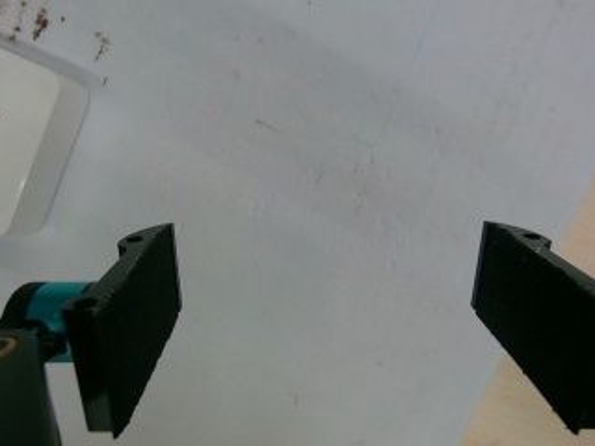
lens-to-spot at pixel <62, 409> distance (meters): 0.23
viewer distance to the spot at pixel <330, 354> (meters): 0.23
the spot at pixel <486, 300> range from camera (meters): 0.11
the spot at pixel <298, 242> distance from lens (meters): 0.23
